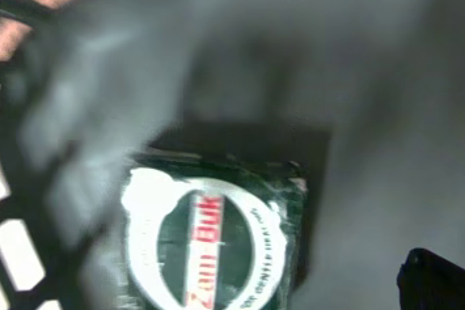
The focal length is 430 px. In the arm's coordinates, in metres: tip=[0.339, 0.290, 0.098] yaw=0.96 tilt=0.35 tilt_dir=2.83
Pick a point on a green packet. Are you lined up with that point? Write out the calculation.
Green packet: at (214, 209)
Spot straight below the gripper: (200, 202)
Gap right in the picture: about 0.005 m
Gap up in the picture: about -0.003 m
Picture right, in the arm's axes = (cos(yaw), sin(yaw)) = (cos(0.96), sin(0.96)) = (0.574, 0.819)
Picture up, in the arm's axes = (-sin(yaw), cos(yaw)) = (-0.819, 0.574)
Move = gap right * picture right + gap up * picture up = 0.005 * (0.574, 0.819) + (-0.003) * (-0.819, 0.574) = (0.005, 0.002) m
Goal = tip + move = (0.339, 0.290) + (0.005, 0.002) = (0.344, 0.292) m
Length of the move = sqrt(0.005^2 + 0.002^2) = 0.005 m
Lined up (within 0.02 m)? 0.005 < 0.02, so yes
